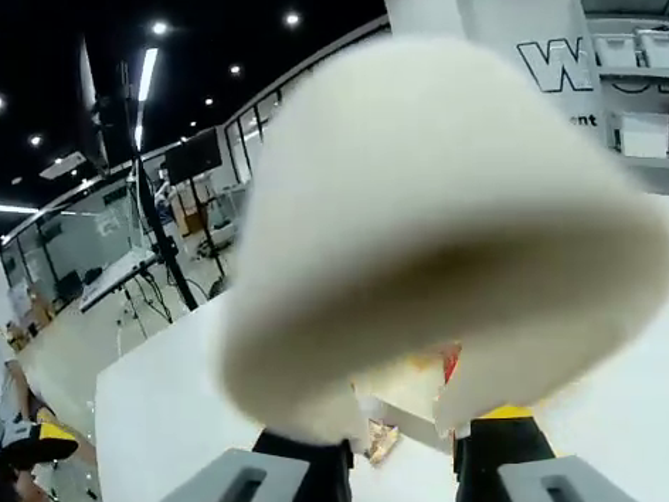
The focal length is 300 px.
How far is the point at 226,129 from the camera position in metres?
5.690

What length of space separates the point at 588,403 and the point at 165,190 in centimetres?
492.0

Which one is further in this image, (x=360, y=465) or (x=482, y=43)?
(x=482, y=43)

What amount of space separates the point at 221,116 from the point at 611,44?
6.064 m

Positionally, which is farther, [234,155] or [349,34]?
[234,155]

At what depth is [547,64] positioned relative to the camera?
5.046 ft

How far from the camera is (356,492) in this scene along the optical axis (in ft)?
0.600

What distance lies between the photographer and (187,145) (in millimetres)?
2388

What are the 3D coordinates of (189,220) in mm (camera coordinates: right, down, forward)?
(-2468, -493, 4593)

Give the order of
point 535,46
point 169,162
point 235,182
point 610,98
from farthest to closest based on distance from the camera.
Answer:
point 235,182, point 169,162, point 535,46, point 610,98

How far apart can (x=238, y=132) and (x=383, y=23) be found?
3.768m

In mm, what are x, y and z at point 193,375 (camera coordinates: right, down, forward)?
(-225, 184, 395)

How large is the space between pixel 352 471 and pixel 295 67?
4989 mm

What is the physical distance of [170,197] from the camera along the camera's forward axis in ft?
13.457

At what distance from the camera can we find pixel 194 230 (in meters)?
4.669

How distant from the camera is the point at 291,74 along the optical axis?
13.760ft

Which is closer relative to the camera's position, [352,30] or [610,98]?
[610,98]

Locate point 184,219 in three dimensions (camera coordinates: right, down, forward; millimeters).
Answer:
(-2551, -517, 4582)

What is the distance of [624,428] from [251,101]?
6009mm

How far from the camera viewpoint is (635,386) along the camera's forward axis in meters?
0.145

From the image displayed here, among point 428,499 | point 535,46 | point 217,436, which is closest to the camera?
point 428,499

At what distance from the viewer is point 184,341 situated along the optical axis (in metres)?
0.500

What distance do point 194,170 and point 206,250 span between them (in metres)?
1.879
